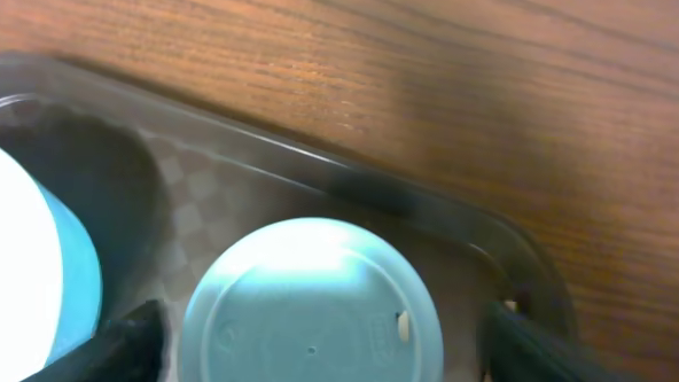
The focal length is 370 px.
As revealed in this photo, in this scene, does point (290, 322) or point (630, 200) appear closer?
point (290, 322)

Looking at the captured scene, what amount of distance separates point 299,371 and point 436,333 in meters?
0.030

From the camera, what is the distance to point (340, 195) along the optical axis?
0.173 m

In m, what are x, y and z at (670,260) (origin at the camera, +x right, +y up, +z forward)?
(0.153, -0.033, 0.177)

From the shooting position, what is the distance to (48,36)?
18.8 cm

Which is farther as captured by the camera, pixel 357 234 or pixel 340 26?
pixel 340 26

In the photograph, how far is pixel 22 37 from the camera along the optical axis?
187mm

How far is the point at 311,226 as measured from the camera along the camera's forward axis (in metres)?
0.088

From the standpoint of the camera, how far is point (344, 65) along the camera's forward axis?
0.194 metres

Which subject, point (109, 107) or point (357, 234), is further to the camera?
point (109, 107)

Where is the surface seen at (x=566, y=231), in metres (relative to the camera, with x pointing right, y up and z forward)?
(0.106, -0.019, 0.178)

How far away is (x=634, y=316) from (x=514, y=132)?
9.8cm

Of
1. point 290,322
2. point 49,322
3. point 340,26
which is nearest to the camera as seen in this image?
point 290,322

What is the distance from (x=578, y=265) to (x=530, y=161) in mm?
53

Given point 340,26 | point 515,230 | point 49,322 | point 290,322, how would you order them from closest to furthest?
point 290,322, point 49,322, point 515,230, point 340,26

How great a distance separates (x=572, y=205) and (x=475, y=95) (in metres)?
0.071

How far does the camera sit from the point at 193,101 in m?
0.183

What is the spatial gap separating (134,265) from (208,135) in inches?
2.64

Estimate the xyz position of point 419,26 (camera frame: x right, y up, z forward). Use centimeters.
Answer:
(4.3, 8.9, 20.4)

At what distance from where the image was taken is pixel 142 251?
160 mm

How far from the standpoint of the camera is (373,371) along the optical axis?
0.251ft

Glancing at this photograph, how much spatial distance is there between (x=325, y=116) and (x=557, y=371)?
0.143 meters

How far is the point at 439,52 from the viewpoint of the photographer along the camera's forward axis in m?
0.200
